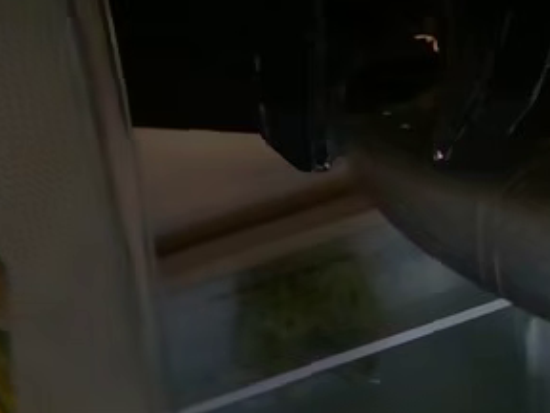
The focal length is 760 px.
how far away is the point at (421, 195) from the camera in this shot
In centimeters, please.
about 48.2 cm
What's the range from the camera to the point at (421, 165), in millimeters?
about 488 mm
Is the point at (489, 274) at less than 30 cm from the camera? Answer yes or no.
no
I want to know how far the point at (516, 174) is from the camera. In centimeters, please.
about 42.0 cm
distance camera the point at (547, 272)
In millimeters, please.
about 399 mm
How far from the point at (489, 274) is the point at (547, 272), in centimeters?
about 4.4 cm
